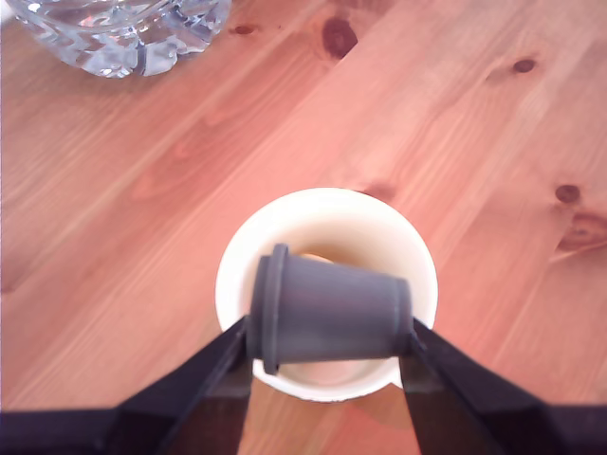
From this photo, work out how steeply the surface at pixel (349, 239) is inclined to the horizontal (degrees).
Approximately 78°
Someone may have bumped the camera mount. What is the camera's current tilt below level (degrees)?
Approximately 65°
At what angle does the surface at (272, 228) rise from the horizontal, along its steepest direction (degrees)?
Approximately 70°
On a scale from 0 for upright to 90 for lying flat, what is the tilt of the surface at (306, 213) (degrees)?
Approximately 19°
